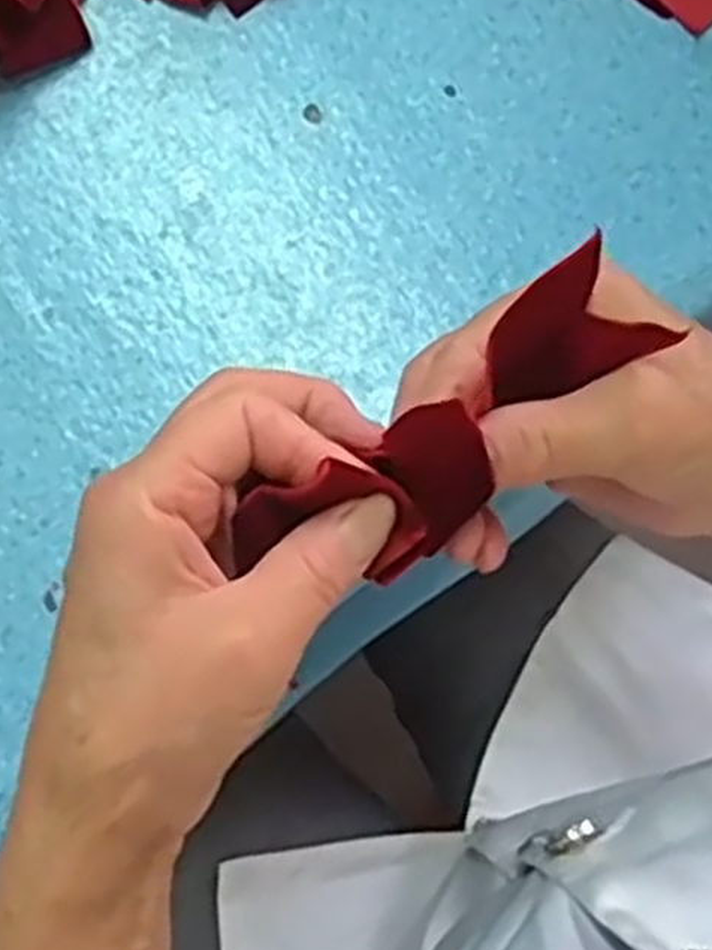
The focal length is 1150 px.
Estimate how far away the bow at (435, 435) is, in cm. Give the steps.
Edges: (239, 576), (599, 315)
Real span ≈ 12.4 cm
Span in the image = √((599 − 239)² + (576 − 315)²) = 445 px
Distance = focal length × real span / span in the image = 1150 × 12.4 / 445 = 32.0 cm
